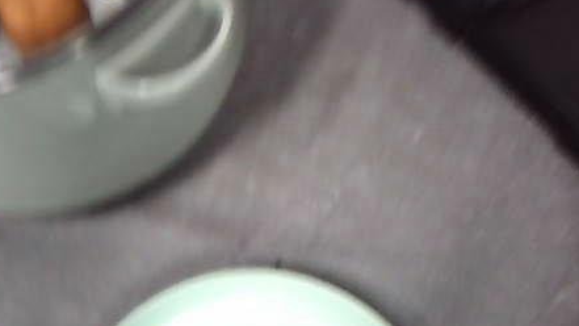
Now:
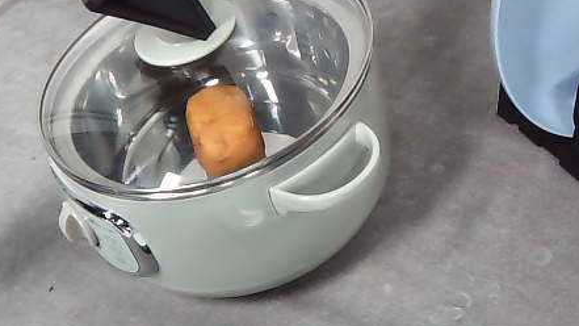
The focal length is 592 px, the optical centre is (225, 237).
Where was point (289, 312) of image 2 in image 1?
[141, 222]
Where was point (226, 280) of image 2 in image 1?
[57, 198]
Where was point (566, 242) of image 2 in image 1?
[437, 116]
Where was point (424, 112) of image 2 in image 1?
out of view
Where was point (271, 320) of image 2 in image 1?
[120, 234]
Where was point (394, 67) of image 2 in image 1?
out of view
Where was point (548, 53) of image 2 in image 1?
out of view
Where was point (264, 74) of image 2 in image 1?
out of view
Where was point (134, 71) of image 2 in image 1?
out of view
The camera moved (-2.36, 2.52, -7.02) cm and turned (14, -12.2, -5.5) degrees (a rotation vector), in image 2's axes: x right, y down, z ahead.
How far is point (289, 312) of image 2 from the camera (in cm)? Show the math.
Match in image 1: (141, 222)
Lens distortion: small
Corrected for the turn = (141, 222) rotated by (-14, 12.2, 5.5) degrees = (262, 367)
Shift in y = 367 − 312 = 55 px
Pixels from centre = 367 − 237 = 130 px
Depth = (focal length × move down − pixels from centre × move ahead) ÷ shift = (592 × 2.52 − 130 × (-7.02)) ÷ 55 = (1491.84 − (-912.6)) ÷ 55 = 2404.44 ÷ 55 = 43.7 cm
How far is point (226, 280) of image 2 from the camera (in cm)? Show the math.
Match in image 1: (57, 198)
Lens distortion: small
Corrected for the turn = (57, 198) rotated by (-14, 12.2, 5.5) degrees = (184, 333)
Shift in y = 333 − 280 = 53 px
Pixels from centre = 333 − 237 = 96 px
Depth = (focal length × move down − pixels from centre × move ahead) ÷ shift = (592 × 2.52 − 96 × (-7.02)) ÷ 53 = (1491.84 − (-673.92)) ÷ 53 = 2165.76 ÷ 53 = 40.9 cm
